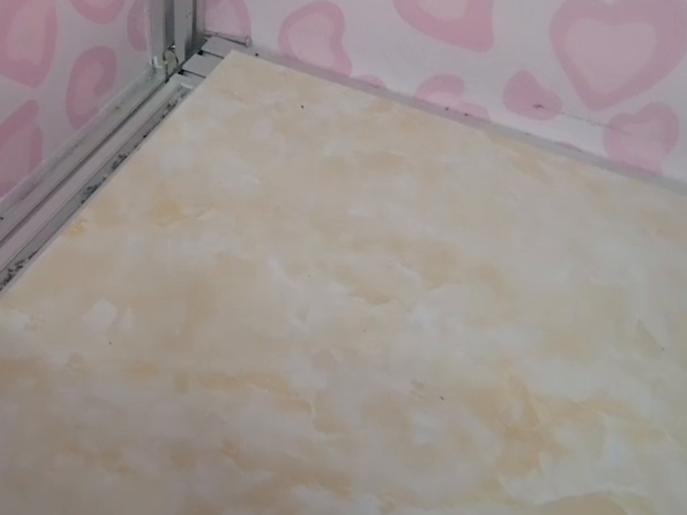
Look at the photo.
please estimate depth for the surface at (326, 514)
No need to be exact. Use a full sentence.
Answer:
The distance from the camera to the surface at (326, 514) is 9 inches.
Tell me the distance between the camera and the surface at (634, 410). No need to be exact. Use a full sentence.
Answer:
In this image, the depth of the surface at (634, 410) is roughly 12 inches.
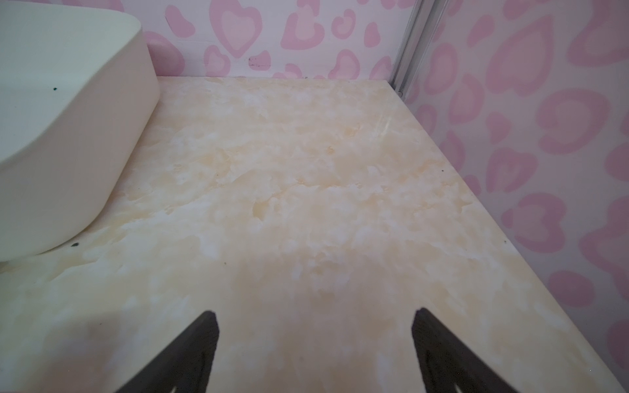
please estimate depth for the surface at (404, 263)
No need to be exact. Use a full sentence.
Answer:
The distance from the camera to the surface at (404, 263) is 8 inches.
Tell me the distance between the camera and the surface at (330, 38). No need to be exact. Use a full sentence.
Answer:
In this image, the depth of the surface at (330, 38) is roughly 14 inches.
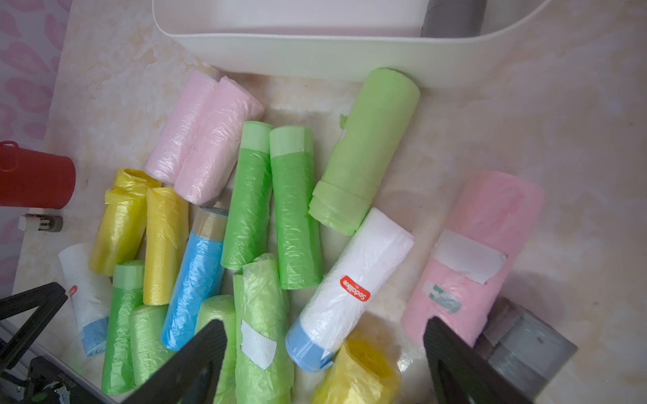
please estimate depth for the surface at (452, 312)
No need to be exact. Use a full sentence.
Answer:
The distance from the camera to the surface at (452, 312) is 6 inches.
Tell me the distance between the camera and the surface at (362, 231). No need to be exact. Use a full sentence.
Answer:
In this image, the depth of the surface at (362, 231) is roughly 8 inches.
